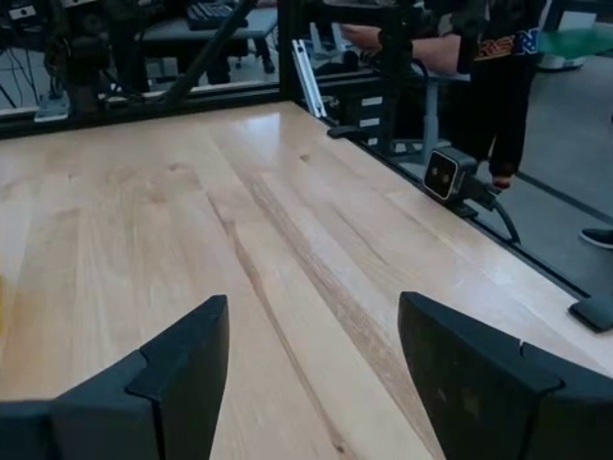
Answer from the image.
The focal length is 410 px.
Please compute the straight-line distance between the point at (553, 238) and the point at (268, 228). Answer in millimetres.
I'd say 1854 mm.
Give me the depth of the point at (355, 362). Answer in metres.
Around 0.276 m.
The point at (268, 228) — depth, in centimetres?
Somewhere near 41.1 cm.
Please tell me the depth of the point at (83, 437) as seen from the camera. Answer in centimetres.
Depth: 3.8 cm.
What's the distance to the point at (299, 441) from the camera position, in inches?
Looks like 9.0 in.
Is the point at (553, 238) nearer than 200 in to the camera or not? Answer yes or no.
yes
